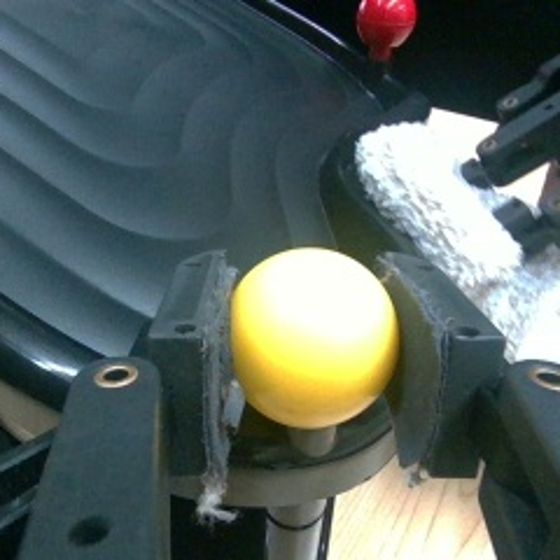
To pick up the yellow ball, how wide is it across in millimetres? -> For the yellow ball, the width is 28 millimetres.
What distance is the yellow ball from the camera at in millimetres? -> In camera coordinates, the yellow ball has a depth of 82 millimetres.
